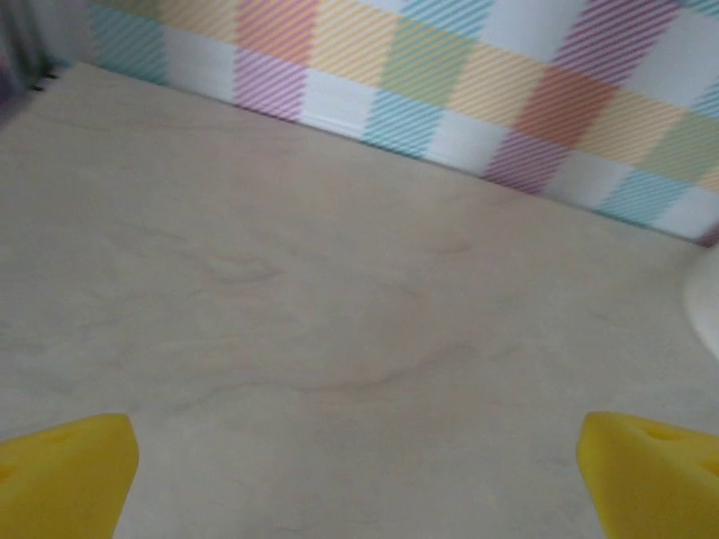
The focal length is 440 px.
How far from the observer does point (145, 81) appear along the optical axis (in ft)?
1.852

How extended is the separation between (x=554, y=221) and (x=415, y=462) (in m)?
0.386

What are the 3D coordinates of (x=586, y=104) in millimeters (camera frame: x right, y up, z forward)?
(274, 195, 513)

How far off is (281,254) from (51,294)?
0.204 metres

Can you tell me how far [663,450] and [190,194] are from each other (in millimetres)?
470

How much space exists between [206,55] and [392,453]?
1.612ft

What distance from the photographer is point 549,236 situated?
0.570 metres

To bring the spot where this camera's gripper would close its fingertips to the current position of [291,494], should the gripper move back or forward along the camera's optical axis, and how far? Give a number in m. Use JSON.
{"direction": "forward", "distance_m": 0.235}

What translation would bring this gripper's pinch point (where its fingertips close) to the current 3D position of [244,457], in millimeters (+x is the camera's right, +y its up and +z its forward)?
(-84, -107, 242)

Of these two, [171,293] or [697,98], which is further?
[697,98]

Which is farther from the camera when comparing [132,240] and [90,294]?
[132,240]

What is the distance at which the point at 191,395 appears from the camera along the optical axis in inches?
13.88

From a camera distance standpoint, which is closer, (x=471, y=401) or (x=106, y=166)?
(x=471, y=401)

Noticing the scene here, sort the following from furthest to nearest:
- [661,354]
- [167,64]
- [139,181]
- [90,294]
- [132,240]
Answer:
1. [167,64]
2. [661,354]
3. [139,181]
4. [132,240]
5. [90,294]

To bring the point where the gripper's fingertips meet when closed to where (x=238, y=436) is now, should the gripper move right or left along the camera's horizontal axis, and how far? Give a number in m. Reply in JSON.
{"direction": "left", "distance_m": 0.090}

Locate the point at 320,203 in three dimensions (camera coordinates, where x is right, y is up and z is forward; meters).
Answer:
(-0.037, 0.077, 0.507)

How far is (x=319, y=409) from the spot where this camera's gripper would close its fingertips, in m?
0.291

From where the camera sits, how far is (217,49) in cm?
52.3

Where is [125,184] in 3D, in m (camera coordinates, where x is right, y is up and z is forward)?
(-0.238, 0.090, 0.457)

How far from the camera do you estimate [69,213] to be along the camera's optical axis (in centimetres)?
42.1

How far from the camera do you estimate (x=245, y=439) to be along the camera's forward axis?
34.3cm

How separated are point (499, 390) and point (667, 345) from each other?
0.798ft

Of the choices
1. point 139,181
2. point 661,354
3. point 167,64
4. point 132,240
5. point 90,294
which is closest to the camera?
point 90,294

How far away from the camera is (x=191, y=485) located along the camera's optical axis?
31.6cm

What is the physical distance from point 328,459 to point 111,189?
1.123 feet

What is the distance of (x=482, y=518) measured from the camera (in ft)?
1.146

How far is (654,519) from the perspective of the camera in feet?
0.236
